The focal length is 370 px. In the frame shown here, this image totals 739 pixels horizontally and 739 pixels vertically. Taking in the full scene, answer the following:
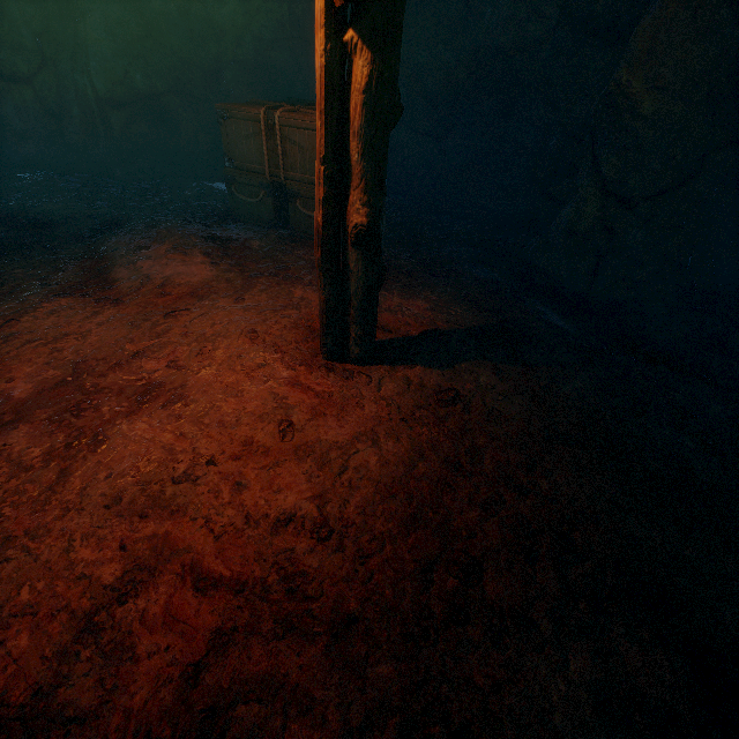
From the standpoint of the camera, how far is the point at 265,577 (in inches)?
83.1

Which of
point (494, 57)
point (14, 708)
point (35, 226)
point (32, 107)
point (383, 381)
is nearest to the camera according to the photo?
point (14, 708)

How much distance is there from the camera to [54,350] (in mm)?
3455

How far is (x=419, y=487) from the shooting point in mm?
2631

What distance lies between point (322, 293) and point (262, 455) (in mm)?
1422

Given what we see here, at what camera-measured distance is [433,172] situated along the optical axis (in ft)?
26.5

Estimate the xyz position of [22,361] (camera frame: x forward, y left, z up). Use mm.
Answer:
(3273, 3074, 66)

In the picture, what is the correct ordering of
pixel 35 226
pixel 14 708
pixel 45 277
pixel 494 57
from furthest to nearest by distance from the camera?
pixel 494 57
pixel 35 226
pixel 45 277
pixel 14 708

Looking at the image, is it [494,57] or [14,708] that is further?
[494,57]

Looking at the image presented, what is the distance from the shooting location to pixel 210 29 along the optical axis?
8.37 metres

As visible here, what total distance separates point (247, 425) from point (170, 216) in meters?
5.27

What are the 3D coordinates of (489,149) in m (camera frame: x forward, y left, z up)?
(7.13, -2.31, 4.25)

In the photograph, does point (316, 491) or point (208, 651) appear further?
point (316, 491)

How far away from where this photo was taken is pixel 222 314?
408 cm

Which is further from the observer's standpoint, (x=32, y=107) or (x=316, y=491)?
(x=32, y=107)

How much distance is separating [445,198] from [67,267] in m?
6.78

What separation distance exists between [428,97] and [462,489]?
7881 millimetres

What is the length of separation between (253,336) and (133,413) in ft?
4.20

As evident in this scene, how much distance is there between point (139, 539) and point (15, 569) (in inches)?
23.9

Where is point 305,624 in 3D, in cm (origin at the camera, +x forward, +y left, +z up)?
(197, 34, -135)

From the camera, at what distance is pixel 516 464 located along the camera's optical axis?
2842 mm

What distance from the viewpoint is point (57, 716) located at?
1643 mm

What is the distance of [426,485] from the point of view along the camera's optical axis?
266cm
